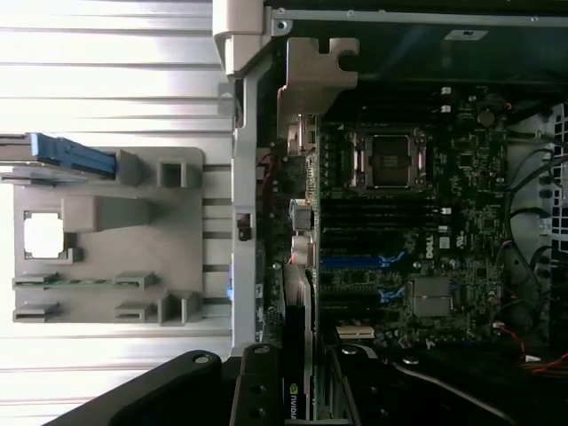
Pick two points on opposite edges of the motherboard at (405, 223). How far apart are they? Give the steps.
Actual span ~ 26.2 cm
Edge pixels: (403, 347), (408, 123)
Apparent span = sqrt((408 - 403)**2 + (347 - 123)**2) = 224 px
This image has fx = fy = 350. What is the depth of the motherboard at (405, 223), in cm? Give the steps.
Distance = focal length * actual span / apparent span = 350 * 26.2 / 224 = 40.9 cm
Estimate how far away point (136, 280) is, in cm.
38.7
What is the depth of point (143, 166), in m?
0.41
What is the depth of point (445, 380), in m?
0.09
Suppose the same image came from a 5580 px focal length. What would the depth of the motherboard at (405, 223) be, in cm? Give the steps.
Distance = focal length * actual span / apparent span = 5580 * 26.2 / 224 = 652.7 cm
